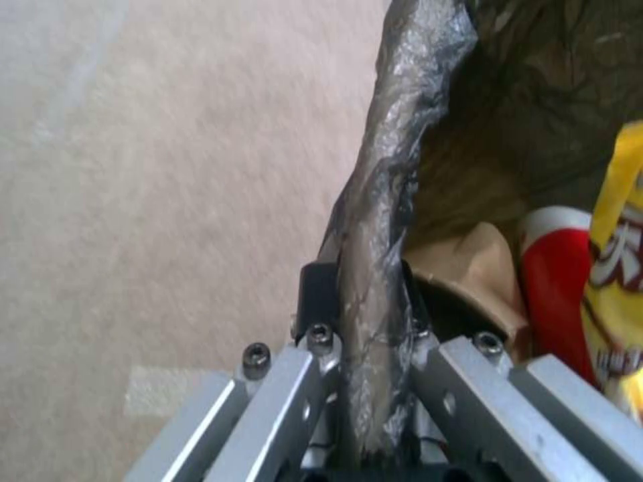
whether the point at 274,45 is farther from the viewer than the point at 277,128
Yes

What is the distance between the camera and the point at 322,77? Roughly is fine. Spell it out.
Seven hundred four millimetres

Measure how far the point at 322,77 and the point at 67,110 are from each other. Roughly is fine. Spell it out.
Four hundred eighty millimetres

